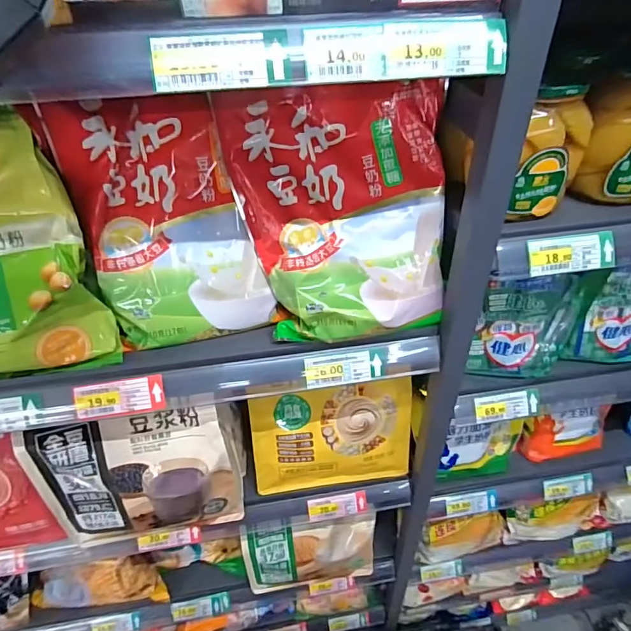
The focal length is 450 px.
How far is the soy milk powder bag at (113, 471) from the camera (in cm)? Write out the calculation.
Endpoints: (29, 480), (244, 449)
True size ≈ 30.0 cm
Apparent size = √((244 − 29)² + (480 − 449)²) = 217 px
Depth = focal length × true size ÷ apparent size = 450 × 30.0 ÷ 217 = 62.2 cm
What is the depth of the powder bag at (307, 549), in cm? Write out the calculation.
Endpoints: (243, 561), (374, 541)
True size ≈ 25.2 cm
Apparent size = √((374 − 243)² + (561 − 541)²) = 133 px
Depth = focal length × true size ÷ apparent size = 450 × 25.2 ÷ 133 = 85.3 cm
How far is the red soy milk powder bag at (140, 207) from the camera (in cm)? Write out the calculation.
Endpoints: (113, 99), (196, 340)
True size ≈ 27.0 cm
Apparent size = √((196 − 113)² + (340 − 99)²) = 255 px
Depth = focal length × true size ÷ apparent size = 450 × 27.0 ÷ 255 = 47.6 cm
